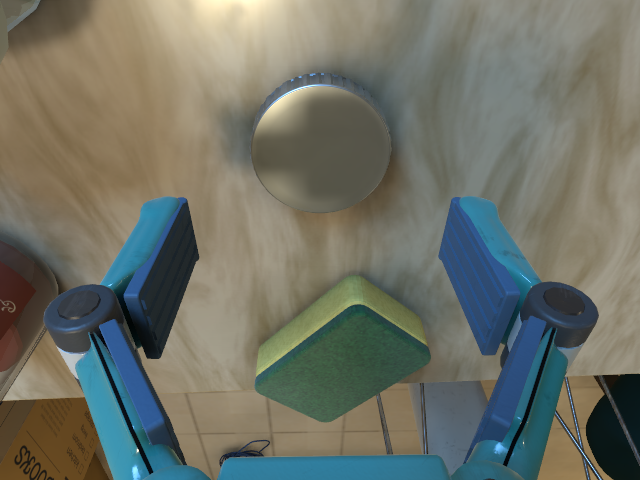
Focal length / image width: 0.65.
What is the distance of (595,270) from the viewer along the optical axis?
24.7cm

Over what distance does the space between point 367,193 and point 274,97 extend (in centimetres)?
5.9

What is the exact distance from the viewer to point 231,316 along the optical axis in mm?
264

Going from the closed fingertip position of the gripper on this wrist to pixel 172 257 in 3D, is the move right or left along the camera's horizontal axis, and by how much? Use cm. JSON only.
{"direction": "left", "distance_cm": 4.2}

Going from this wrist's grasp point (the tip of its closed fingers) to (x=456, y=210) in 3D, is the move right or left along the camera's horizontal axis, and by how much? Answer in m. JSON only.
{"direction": "right", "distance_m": 0.042}

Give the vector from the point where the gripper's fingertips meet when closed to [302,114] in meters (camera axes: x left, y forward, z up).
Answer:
(0.007, 0.035, 0.050)

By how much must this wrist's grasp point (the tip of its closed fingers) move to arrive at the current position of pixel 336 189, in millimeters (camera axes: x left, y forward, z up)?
(-7, 56, 22)

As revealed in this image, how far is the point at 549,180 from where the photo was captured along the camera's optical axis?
0.209 m

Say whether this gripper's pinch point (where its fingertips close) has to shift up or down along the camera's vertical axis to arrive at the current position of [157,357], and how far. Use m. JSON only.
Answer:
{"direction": "down", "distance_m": 0.032}

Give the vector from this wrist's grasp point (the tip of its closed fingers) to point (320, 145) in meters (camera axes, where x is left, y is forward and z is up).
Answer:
(0.000, 0.043, 0.039)

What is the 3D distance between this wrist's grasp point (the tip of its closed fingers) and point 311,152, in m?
0.058

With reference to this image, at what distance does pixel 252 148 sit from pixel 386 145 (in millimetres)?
57

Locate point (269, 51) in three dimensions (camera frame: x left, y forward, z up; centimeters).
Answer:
(2.0, 17.0, 7.6)

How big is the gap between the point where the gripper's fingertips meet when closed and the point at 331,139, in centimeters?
5.9

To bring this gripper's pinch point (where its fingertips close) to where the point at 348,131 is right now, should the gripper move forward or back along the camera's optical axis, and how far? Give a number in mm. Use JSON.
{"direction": "forward", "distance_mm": 39}

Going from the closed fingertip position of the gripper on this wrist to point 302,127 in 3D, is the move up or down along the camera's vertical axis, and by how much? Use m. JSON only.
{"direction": "up", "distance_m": 0.045}

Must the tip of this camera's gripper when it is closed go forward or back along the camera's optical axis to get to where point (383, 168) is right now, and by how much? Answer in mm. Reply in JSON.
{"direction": "forward", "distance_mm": 50}

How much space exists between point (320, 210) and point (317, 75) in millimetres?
60

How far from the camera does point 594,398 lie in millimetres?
1673

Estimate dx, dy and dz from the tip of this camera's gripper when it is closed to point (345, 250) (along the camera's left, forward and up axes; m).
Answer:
(-0.014, 0.097, -0.007)
